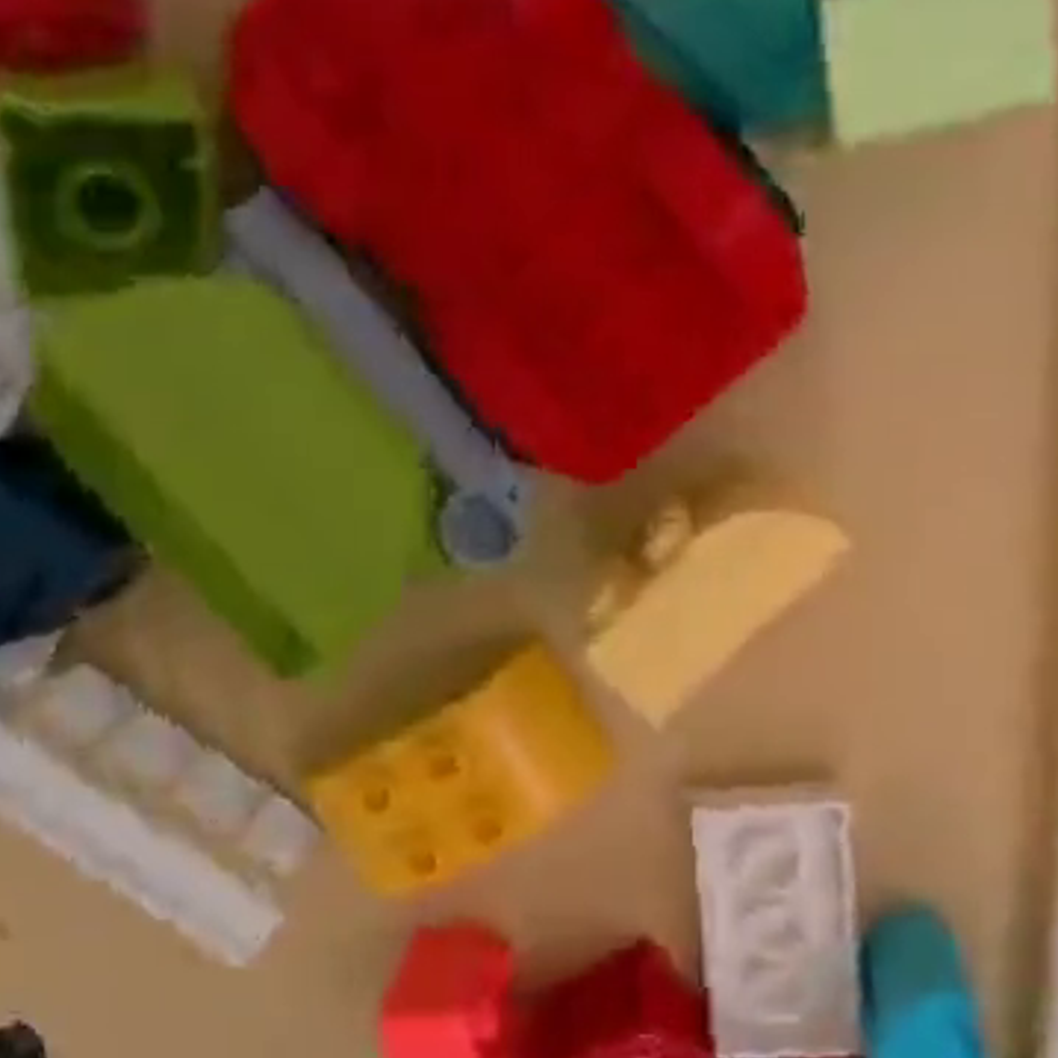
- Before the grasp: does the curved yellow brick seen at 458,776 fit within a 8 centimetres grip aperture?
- yes
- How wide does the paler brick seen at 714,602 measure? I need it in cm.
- Roughly 2.0 centimetres.
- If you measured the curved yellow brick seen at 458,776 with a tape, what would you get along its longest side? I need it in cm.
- 6.0 centimetres end to end.
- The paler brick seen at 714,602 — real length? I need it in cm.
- I'd put the paler brick seen at 714,602 at 4.7 centimetres.
